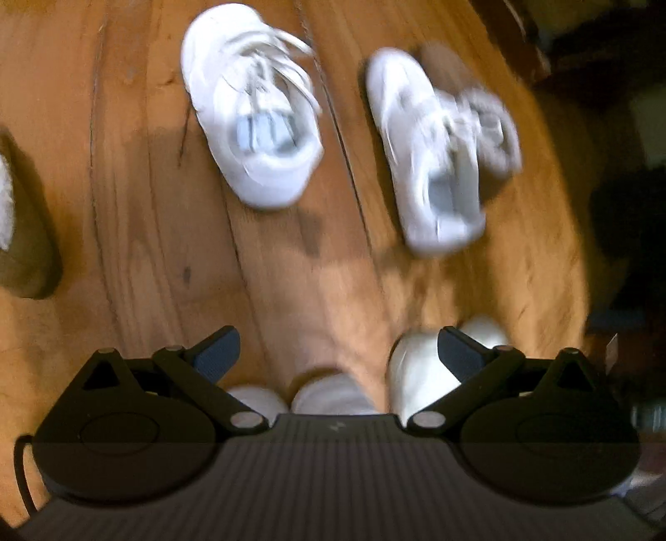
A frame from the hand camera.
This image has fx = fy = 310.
depth of point 115,343: 23.5 centimetres
point 460,360 camera depth: 10.9 centimetres
point 197,373 depth (from camera): 8.0 centimetres
point 262,280 depth from viewpoint: 27.9 centimetres
